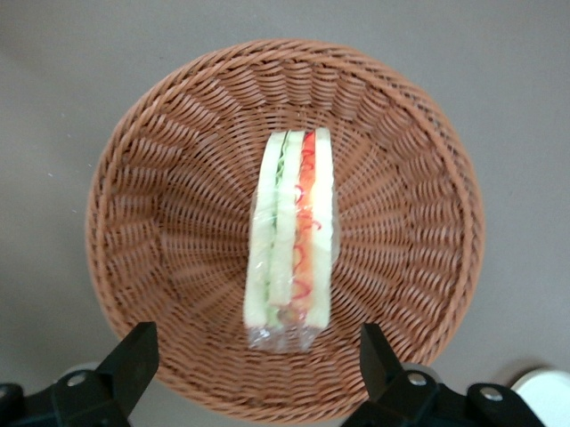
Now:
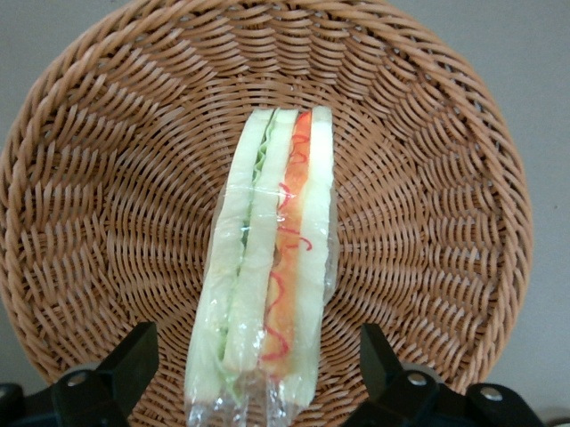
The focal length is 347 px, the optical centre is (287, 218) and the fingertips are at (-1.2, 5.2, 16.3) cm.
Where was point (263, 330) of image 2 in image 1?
[292, 281]
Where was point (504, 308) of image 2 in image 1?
[467, 270]
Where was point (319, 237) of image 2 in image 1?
[326, 220]
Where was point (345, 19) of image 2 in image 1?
[335, 67]
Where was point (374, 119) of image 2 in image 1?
[362, 134]
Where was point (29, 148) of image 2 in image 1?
[114, 169]
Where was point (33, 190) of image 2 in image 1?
[114, 201]
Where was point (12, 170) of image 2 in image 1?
[101, 186]
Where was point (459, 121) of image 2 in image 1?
[422, 134]
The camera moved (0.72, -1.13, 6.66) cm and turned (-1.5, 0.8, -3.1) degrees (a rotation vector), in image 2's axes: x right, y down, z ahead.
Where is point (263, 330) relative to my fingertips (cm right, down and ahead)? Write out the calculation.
Same point in image 1: (292, 281)
Lens distortion: small
With the camera's turn undone = (292, 281) rotated by (1.5, -0.8, 3.1) degrees = (284, 272)
Disparity in y = 272 - 330 = -58 px
Pixels from centre = 272 - 218 = 54 px
Depth = (focal length · move down - pixels from centre · move ahead) / disparity = (347 · (-1.13) - 54 · 6.66) / (-58) = (-392.11 - 359.64) / (-58) = -751.75 / (-58) = 13.0 cm
Right of the camera = (x - centre x) · depth / focal length = (263 - 287) · 13.0 / 347 = -0.9 cm
Down from the camera = (y - centre y) · depth / focal length = (330 - 218) · 13.0 / 347 = 4.2 cm
Offset = (right, down, depth) - fingertips = (-0.9, 4.2, 13.0) - (-1.2, 5.2, 16.3) = (0.3, -1.0, -3.3) cm
If I closed now, would that point be between the fingertips? maybe
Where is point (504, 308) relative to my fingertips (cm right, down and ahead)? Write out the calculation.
Same point in image 1: (467, 270)
Lens distortion: small
With the camera's turn undone = (467, 270) rotated by (1.5, -0.8, 3.1) degrees = (457, 270)
Disparity in x = 457 - 504 = -47 px
Pixels from centre = 457 - 287 = 170 px
Depth = (focal length · move right - pixels from centre · move ahead) / disparity = (347 · 0.72 - 170 · 6.66) / (-47) = (249.84 - 1132.2) / (-47) = -882.36 / (-47) = 18.8 cm
Right of the camera = (x - centre x) · depth / focal length = (504 - 287) · 18.8 / 347 = 11.8 cm
Down from the camera = (y - centre y) · depth / focal length = (308 - 218) · 18.8 / 347 = 4.9 cm
Offset = (right, down, depth) - fingertips = (11.8, 4.9, 18.8) - (-1.2, 5.2, 16.3) = (13.0, -0.3, 2.5) cm
If I closed now, would that point be between the fingertips? no
